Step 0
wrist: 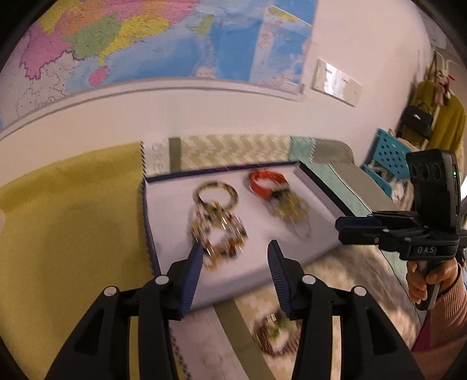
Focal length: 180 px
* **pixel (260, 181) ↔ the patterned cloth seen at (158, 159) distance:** 7 in
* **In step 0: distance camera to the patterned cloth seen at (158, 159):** 12 in
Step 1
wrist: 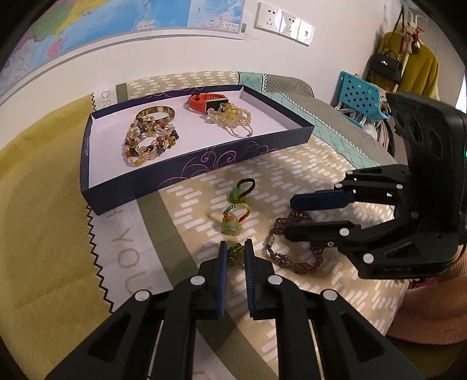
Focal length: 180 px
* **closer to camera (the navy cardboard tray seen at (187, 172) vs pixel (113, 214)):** Pixel (113, 214)
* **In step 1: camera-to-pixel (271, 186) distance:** 7 in
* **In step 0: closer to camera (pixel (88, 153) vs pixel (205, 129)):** Pixel (88, 153)
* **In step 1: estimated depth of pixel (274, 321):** 4 in
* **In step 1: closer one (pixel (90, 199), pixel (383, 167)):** Pixel (90, 199)
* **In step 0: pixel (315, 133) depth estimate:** 18 in
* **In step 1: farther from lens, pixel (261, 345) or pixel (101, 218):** Pixel (101, 218)
